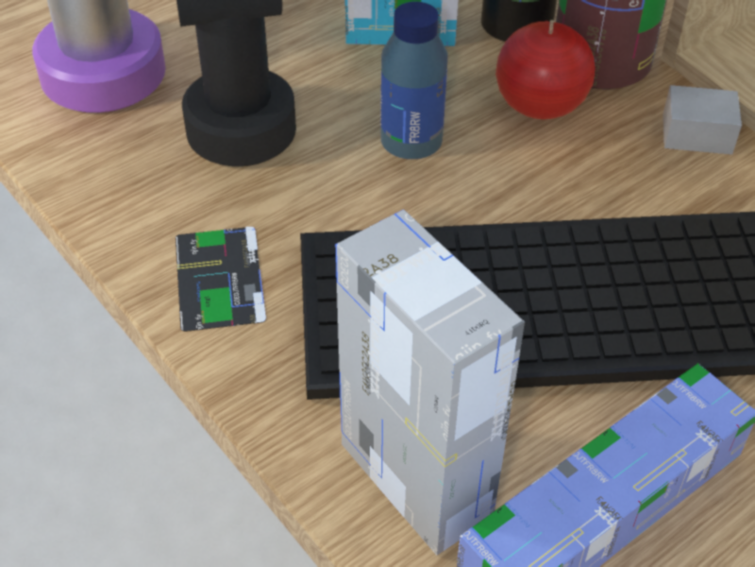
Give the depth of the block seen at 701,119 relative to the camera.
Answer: Around 81.3 centimetres.
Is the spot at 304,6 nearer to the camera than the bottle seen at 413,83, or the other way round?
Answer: The bottle seen at 413,83.
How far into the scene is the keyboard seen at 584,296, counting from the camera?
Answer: Around 71.5 centimetres.
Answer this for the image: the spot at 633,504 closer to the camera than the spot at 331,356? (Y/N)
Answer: Y.
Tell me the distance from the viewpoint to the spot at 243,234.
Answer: Around 77.2 centimetres.
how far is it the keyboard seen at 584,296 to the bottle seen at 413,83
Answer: Around 18.8 centimetres.
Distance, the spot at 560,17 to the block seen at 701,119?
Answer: Around 13.5 centimetres.
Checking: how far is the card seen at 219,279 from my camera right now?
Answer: Around 74.5 centimetres.
